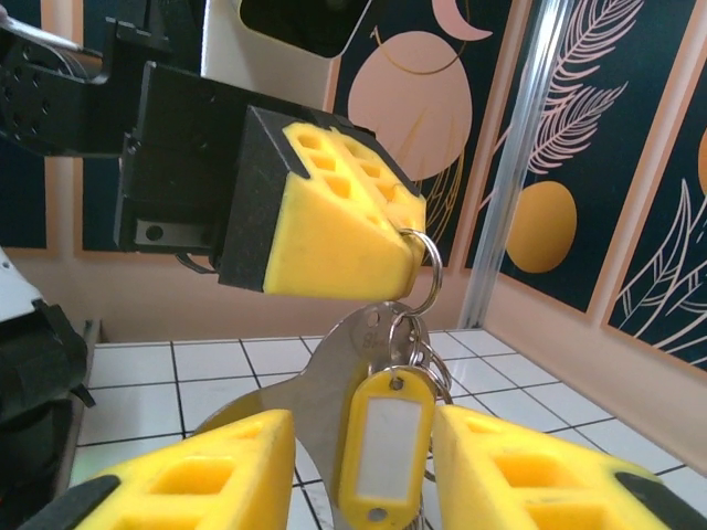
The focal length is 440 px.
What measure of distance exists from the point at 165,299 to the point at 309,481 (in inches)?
15.54

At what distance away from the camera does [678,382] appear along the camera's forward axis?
0.62 meters

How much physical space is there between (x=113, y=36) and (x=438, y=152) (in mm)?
675

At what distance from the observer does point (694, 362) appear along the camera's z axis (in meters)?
0.60

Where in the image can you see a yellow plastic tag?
(381,436)

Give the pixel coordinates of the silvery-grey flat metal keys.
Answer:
(337, 381)

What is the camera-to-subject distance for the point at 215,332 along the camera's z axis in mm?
732

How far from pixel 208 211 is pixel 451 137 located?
2.417 ft

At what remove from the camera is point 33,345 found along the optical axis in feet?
1.08

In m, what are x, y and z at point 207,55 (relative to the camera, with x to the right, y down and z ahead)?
(-0.051, -0.075, 0.152)

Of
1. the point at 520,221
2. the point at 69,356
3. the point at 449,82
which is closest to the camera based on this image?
the point at 69,356

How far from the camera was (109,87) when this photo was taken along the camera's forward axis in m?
0.22

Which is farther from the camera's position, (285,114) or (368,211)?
(285,114)

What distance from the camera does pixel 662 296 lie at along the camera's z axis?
2.108ft

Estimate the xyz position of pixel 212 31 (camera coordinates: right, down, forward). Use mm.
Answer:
(-49, -82, 150)

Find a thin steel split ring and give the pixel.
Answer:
[429,265]

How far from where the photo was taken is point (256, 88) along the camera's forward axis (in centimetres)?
16.2

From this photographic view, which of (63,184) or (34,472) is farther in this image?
(63,184)

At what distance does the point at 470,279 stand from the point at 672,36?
0.53 meters

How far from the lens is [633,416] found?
666 mm
